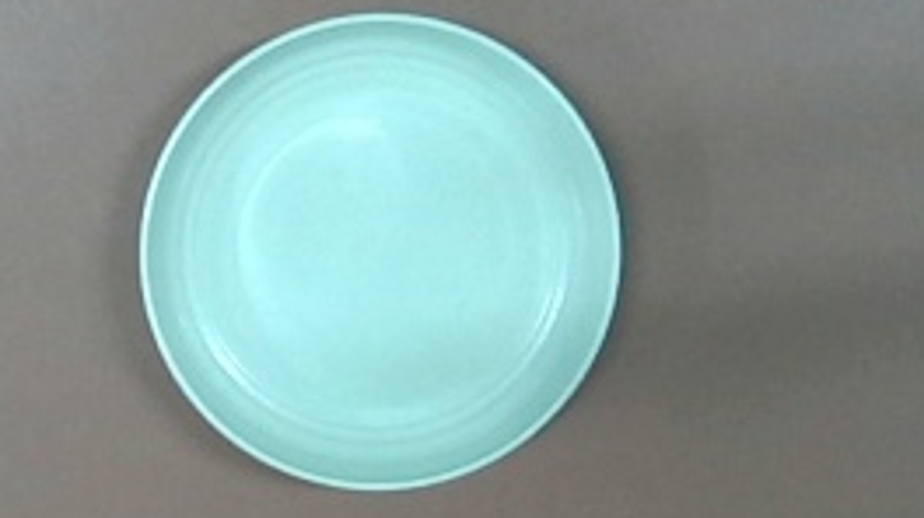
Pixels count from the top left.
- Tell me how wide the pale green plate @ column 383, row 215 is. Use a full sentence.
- For the pale green plate @ column 383, row 215, the width is 182 mm.
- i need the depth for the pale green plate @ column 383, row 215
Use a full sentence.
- In this image, the depth of the pale green plate @ column 383, row 215 is roughly 531 mm.
